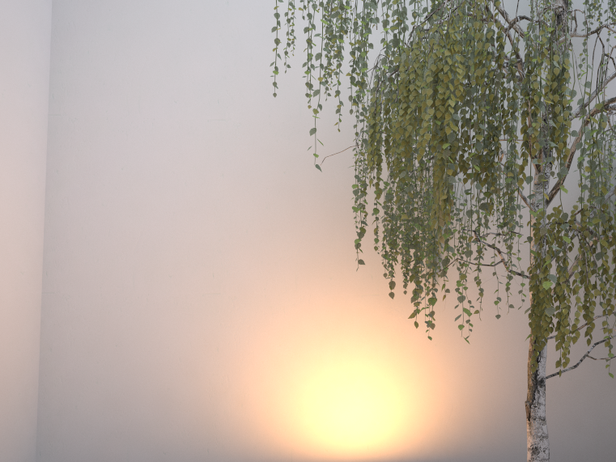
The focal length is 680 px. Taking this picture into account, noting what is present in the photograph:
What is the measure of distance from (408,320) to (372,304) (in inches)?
7.9

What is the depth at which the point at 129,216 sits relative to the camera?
3.68 metres

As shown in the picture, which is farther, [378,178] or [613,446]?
[613,446]

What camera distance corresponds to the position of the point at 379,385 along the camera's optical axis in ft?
11.2

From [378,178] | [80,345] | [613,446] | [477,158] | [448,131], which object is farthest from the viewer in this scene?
[80,345]

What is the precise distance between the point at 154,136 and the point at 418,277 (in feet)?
5.28

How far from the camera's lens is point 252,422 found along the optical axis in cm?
348

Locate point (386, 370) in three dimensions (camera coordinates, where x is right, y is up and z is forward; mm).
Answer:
(401, -709, 3434)

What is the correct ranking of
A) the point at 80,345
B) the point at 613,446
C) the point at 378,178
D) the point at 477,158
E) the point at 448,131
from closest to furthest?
the point at 448,131
the point at 477,158
the point at 378,178
the point at 613,446
the point at 80,345

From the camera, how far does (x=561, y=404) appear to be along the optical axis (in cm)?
330

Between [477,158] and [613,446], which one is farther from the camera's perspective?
[613,446]

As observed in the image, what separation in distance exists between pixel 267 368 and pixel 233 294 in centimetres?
41

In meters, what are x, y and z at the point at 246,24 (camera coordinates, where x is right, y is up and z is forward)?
(-0.31, 1.04, 3.74)

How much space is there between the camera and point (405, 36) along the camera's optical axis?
364cm

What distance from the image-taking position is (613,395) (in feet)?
10.7

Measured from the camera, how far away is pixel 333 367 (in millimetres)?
3468

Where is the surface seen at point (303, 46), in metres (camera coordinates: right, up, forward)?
(-0.03, 0.94, 3.69)

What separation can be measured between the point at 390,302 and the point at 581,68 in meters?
1.60

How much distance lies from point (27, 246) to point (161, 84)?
3.28ft

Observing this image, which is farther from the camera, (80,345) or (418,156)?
(80,345)

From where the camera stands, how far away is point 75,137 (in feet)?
12.3

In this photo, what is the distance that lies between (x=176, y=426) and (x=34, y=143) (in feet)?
4.99

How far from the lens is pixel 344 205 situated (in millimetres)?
3567
